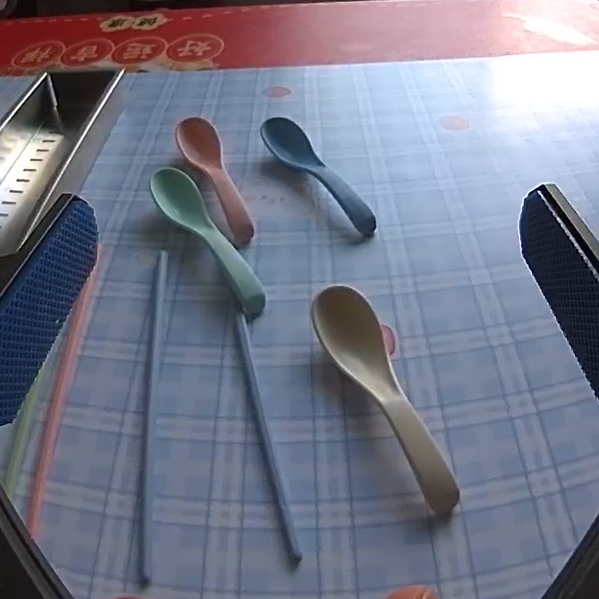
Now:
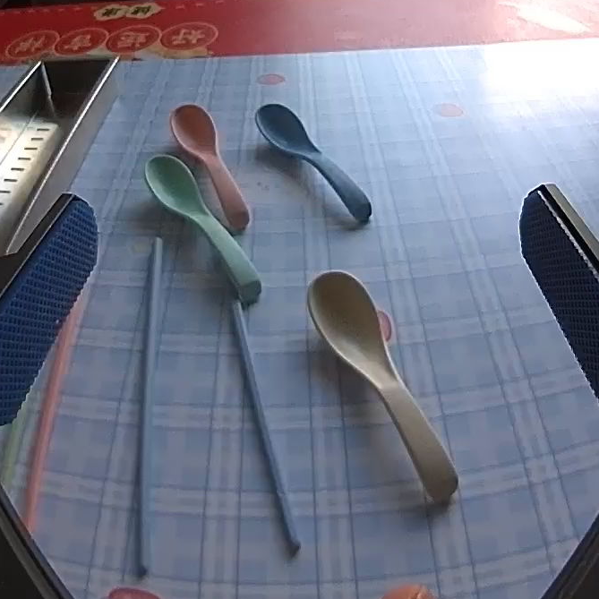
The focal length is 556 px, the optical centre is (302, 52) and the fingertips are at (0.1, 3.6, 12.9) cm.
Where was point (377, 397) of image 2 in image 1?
[380, 410]
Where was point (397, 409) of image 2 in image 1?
[400, 422]
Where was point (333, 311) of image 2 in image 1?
[337, 324]
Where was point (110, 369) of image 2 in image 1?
[114, 380]
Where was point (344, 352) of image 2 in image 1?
[347, 365]
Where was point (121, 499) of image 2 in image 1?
[124, 509]
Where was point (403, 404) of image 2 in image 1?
[405, 417]
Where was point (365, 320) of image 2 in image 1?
[369, 334]
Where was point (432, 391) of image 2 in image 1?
[435, 404]
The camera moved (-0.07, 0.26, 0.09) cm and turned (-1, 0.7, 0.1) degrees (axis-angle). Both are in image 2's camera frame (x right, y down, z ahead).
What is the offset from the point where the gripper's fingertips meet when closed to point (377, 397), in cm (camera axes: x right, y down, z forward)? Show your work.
Match in image 1: (380, 410)
Lens distortion: too large to triangulate
Depth by eye ≈ 24.7 cm
Right of the camera ≈ 3.9 cm
Down from the camera ≈ 18.0 cm
From the fingertips = (right, down, depth) - fingertips = (3.9, 18.0, 24.7) - (0.1, 3.6, 12.9) = (3.8, 14.4, 11.8) cm
Is that point where the fingertips would close? no
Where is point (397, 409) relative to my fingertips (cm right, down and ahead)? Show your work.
Match in image 1: (400, 422)
Lens distortion: too large to triangulate
Depth by eye ≈ 22.0 cm
Right of the camera ≈ 4.5 cm
Down from the camera ≈ 16.9 cm
From the fingertips = (right, down, depth) - fingertips = (4.5, 16.9, 22.0) - (0.1, 3.6, 12.9) = (4.4, 13.3, 9.1) cm
Is that point where the fingertips would close? no
